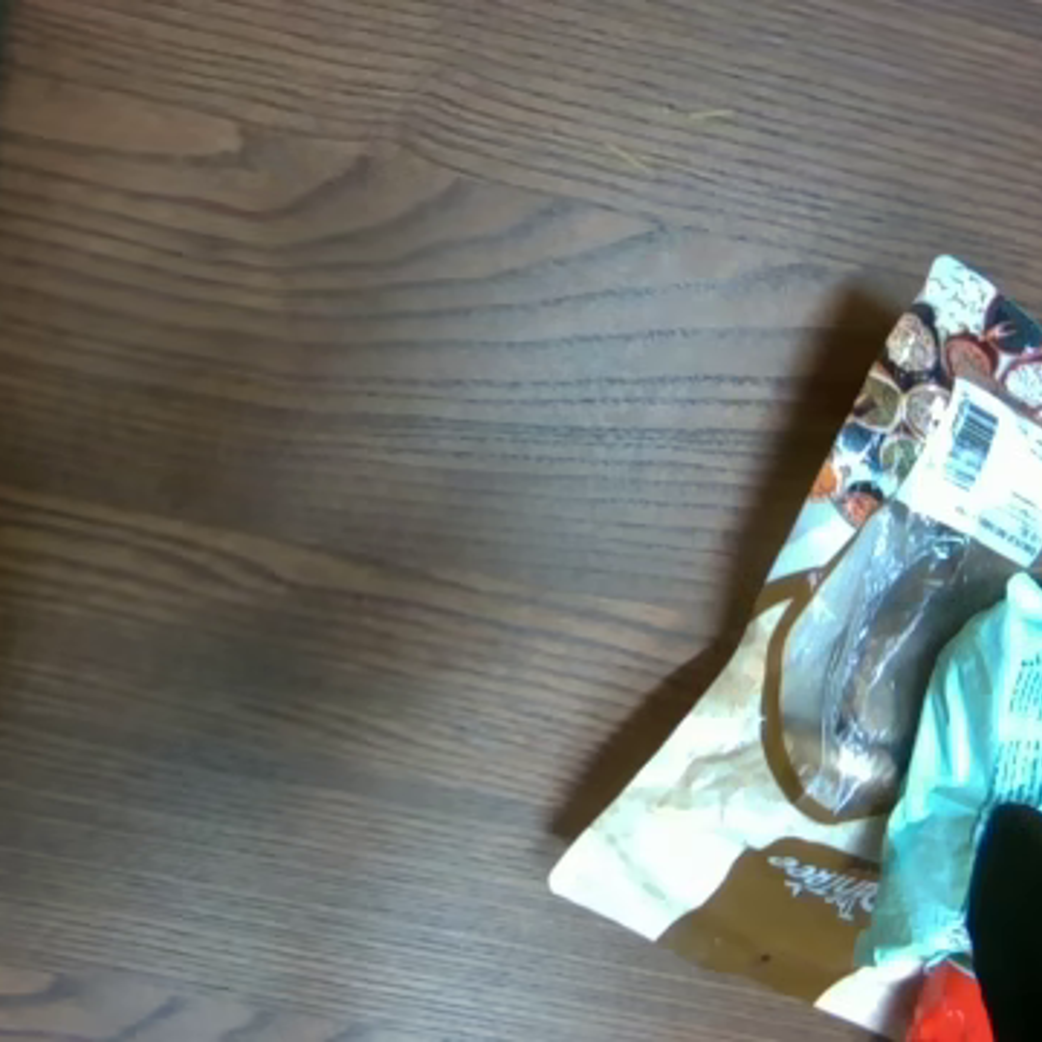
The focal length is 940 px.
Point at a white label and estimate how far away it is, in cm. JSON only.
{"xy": [991, 476], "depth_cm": 26.9}
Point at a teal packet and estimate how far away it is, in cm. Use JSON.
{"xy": [1028, 667], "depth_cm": 26.3}
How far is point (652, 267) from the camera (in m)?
0.30
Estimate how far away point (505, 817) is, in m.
0.32
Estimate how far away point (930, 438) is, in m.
0.27
